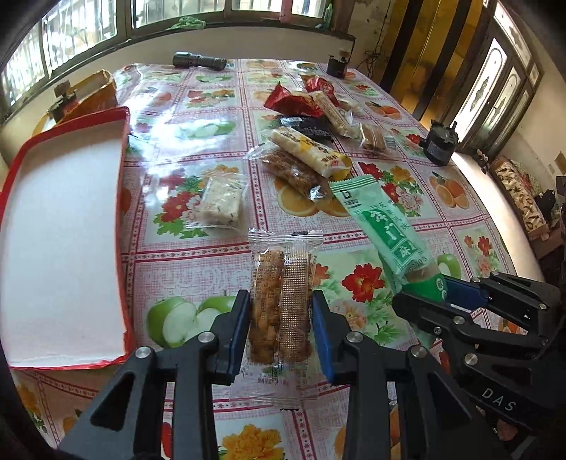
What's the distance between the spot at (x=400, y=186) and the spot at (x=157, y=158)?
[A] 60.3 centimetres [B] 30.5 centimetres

B

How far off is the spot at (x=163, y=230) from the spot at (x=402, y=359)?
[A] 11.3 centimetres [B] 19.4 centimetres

B

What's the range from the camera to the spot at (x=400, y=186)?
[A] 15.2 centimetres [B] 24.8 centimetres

B

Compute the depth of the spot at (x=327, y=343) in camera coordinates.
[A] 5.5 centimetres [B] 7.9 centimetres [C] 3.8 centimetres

B

